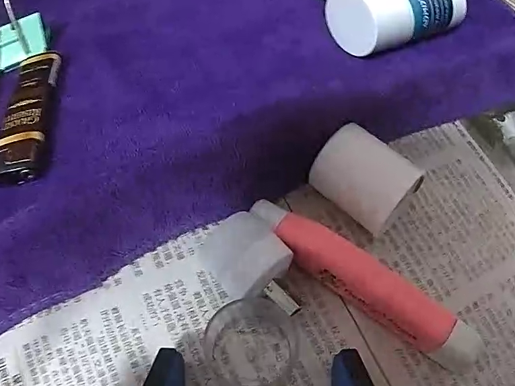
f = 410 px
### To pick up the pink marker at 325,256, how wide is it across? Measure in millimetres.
To fit around the pink marker at 325,256, the fingers should spread 16 millimetres.

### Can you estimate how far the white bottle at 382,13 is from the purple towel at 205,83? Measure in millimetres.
The purple towel at 205,83 and the white bottle at 382,13 are 86 millimetres apart.

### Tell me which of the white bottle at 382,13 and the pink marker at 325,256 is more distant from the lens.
In terms of distance to the camera, between the white bottle at 382,13 and the pink marker at 325,256 the larger belongs to the white bottle.

